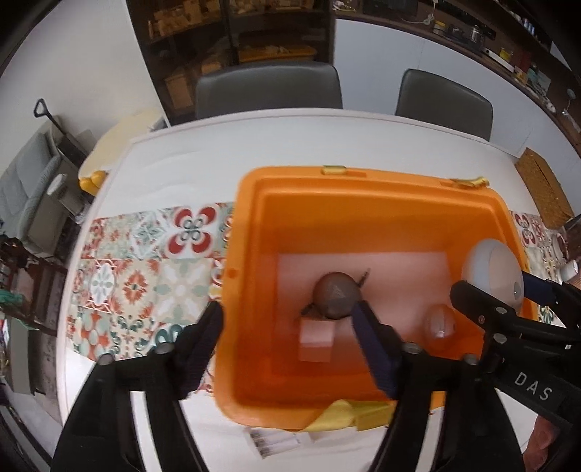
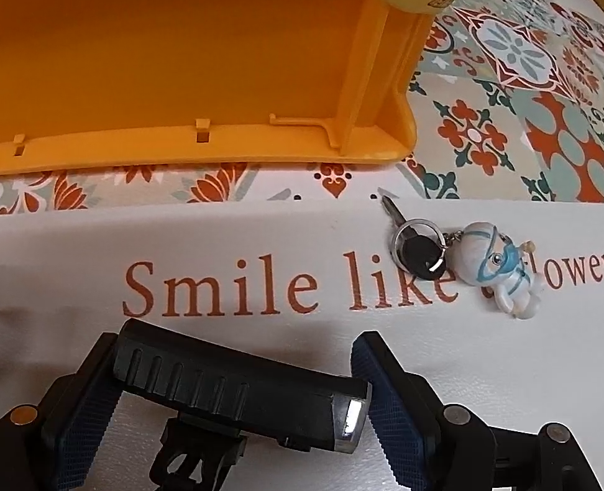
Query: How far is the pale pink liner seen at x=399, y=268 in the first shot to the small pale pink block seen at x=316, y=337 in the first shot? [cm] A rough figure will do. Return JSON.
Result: {"result_cm": 15}
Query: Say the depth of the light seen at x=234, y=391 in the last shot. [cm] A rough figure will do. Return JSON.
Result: {"result_cm": 9}
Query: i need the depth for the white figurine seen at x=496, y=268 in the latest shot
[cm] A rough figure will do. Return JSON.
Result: {"result_cm": 15}
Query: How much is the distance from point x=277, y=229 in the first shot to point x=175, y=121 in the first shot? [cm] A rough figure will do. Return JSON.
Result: {"result_cm": 117}
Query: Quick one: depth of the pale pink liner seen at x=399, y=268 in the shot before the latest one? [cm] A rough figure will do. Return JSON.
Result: {"result_cm": 28}
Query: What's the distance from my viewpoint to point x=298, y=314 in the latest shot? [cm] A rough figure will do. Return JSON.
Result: {"result_cm": 15}
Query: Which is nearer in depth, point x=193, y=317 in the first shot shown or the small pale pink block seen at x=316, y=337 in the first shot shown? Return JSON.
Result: {"result": "small pale pink block seen at x=316, y=337 in the first shot shown"}
